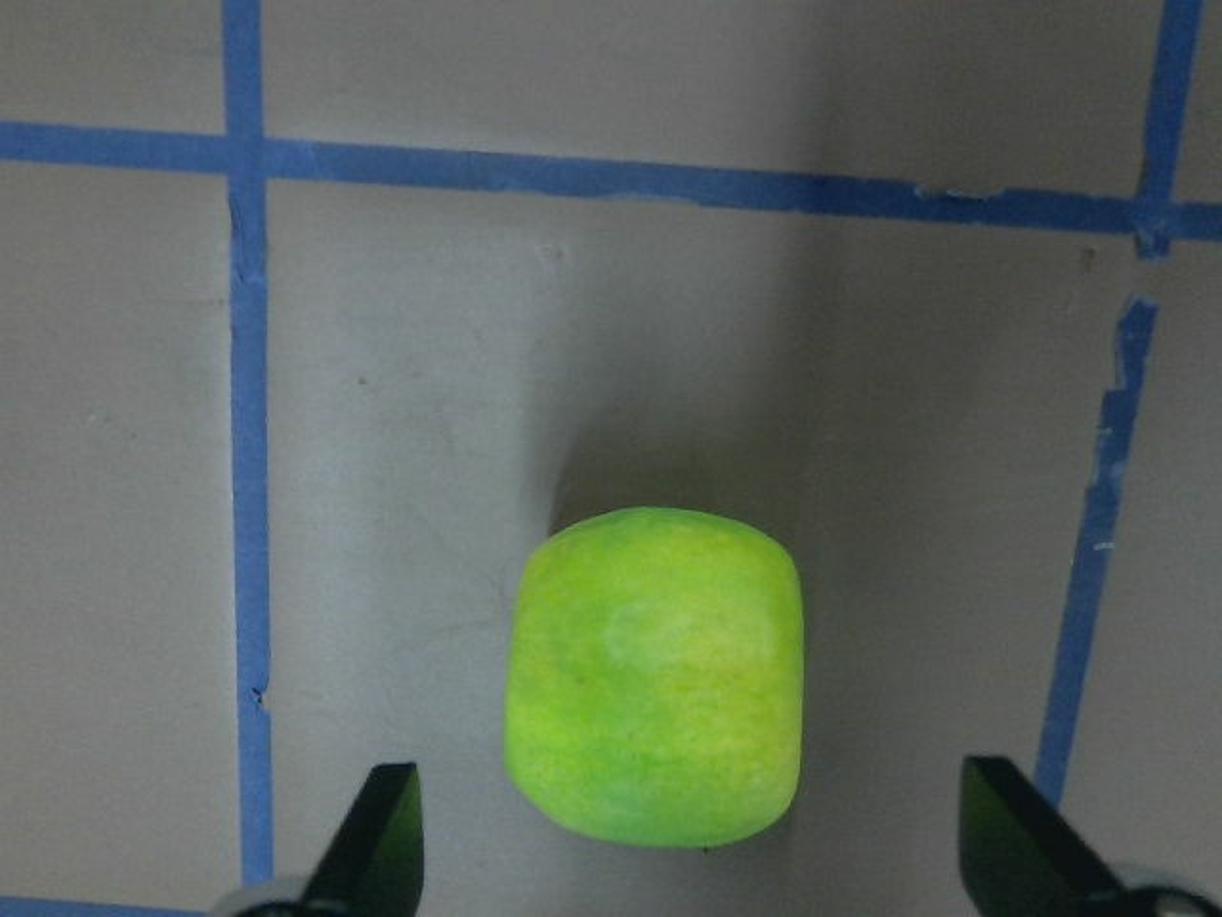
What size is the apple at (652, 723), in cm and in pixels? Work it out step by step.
True span ≈ 7.5 cm
Opposite edges: (648, 845), (661, 509)
Apparent span = √((661 - 648)² + (845 - 509)²) = 336 px
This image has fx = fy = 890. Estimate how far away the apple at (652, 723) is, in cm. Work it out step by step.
Depth = focal length · true span / apparent span = 890 · 7.5 / 336 = 19.9 cm
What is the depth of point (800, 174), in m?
0.229
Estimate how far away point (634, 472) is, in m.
0.248
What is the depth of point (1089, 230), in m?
0.232
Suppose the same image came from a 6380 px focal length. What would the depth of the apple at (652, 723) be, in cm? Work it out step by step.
Depth = focal length · true span / apparent span = 6380 · 7.5 / 336 = 142.4 cm
